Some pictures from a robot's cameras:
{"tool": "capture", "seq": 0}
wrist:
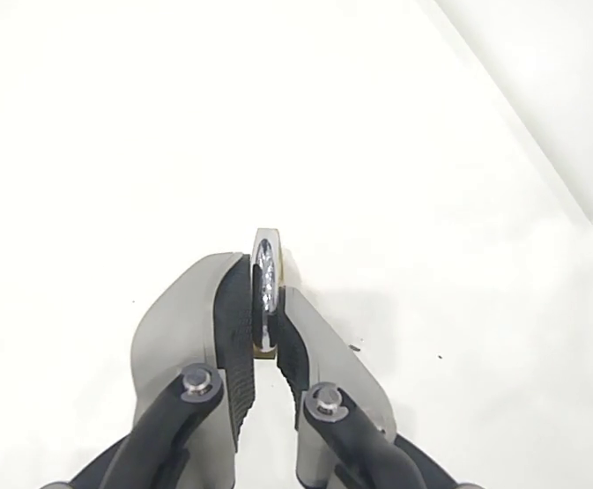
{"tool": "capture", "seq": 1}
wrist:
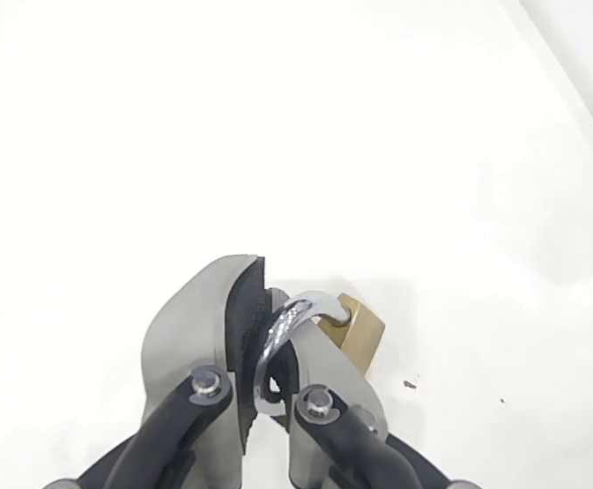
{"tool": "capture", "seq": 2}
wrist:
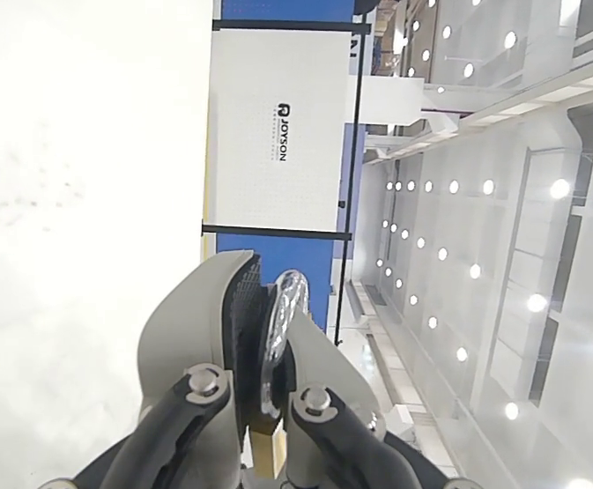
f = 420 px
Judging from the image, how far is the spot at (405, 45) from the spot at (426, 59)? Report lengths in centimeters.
64.8 centimeters
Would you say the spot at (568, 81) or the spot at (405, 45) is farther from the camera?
The spot at (405, 45)
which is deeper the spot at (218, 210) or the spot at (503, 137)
The spot at (503, 137)
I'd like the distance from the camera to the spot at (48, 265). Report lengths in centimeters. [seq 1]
17.3 centimeters
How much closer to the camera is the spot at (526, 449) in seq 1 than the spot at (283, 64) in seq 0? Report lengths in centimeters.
3.5 centimeters
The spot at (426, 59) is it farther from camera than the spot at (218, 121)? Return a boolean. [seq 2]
True
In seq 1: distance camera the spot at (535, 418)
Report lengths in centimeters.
15.9 centimeters
